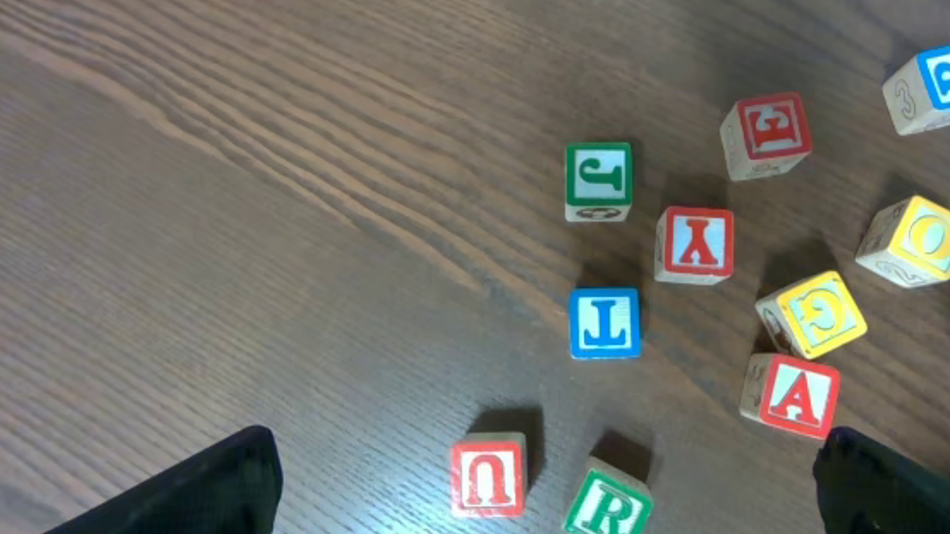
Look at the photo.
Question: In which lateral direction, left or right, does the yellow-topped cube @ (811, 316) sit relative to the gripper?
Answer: right

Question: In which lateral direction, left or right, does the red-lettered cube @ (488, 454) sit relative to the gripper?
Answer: left

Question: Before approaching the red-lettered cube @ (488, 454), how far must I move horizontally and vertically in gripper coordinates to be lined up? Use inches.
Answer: 0.9 in to the left, 4.1 in down

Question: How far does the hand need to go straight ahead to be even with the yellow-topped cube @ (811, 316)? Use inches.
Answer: ~5.3 in

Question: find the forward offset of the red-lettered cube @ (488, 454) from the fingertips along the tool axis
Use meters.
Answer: ~0.105 m

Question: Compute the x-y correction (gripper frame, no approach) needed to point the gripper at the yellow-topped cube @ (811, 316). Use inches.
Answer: 4.5 in to the right, 2.1 in down

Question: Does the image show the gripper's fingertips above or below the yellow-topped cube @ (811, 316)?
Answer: below

